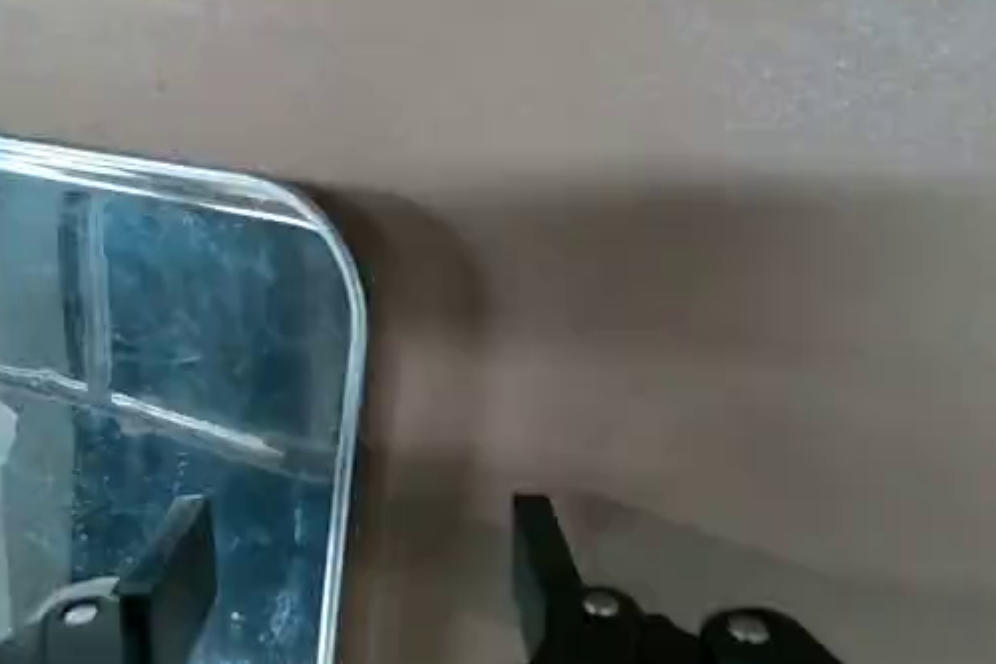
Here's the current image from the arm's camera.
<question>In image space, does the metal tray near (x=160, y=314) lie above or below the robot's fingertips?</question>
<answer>Above.</answer>
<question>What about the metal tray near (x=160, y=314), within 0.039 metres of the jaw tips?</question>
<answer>No.</answer>
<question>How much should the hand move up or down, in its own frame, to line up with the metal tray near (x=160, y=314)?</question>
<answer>0.034 metres up.</answer>
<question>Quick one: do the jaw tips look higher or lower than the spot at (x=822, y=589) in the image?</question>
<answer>Higher.</answer>
